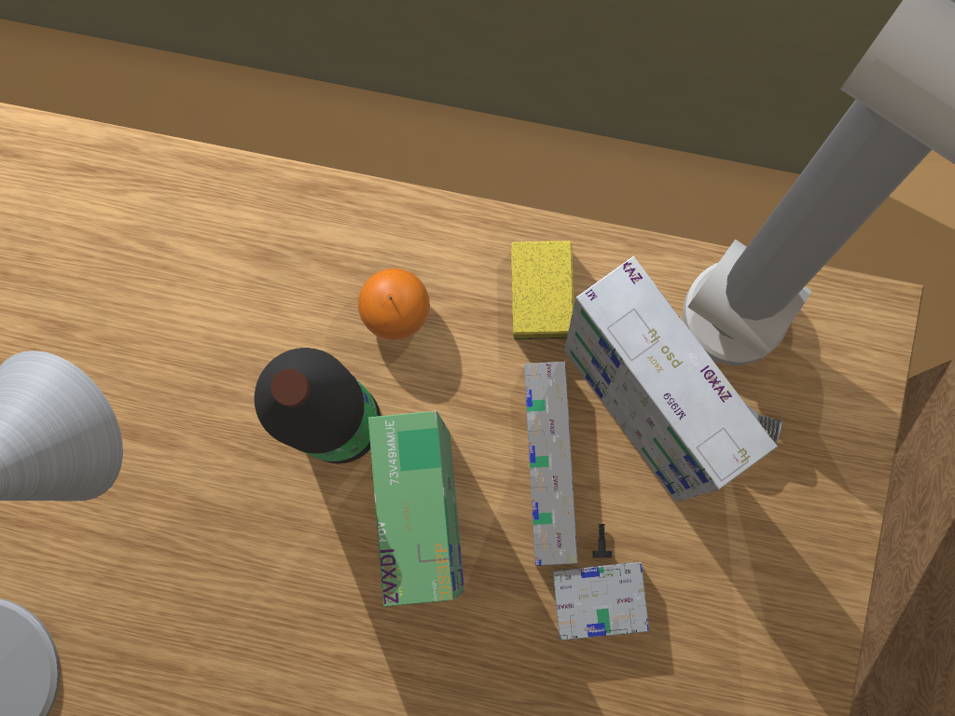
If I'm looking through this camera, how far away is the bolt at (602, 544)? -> Seen from the camera, the bolt at (602, 544) lies at a depth of 1.39 m.
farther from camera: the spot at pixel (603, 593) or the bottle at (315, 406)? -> Between the spot at pixel (603, 593) and the bottle at (315, 406), the more distant from the lens is the spot at pixel (603, 593).
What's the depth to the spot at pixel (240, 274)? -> The camera sees the spot at pixel (240, 274) at a depth of 1.45 m.
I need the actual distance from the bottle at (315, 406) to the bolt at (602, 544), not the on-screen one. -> As the crow flies, the bottle at (315, 406) to the bolt at (602, 544) is 0.38 m.
